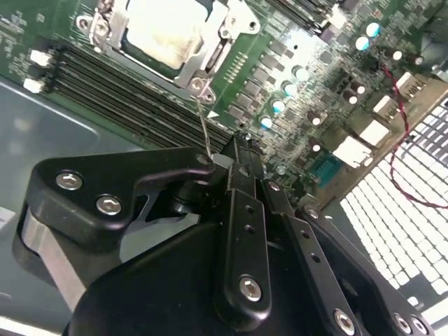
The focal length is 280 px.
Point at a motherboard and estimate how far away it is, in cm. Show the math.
Pixel: (287, 73)
Opposite edges: (57, 102), (434, 102)
Apparent size = 434 - 57 = 377 px
Actual size: about 25.4 cm
Distance = focal length * actual size / apparent size = 280 * 25.4 / 377 = 18.9 cm
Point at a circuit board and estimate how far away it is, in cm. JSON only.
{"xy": [278, 59], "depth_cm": 18.7}
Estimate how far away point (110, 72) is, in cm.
19.2
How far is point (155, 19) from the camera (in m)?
0.170
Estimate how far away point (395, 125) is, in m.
0.187
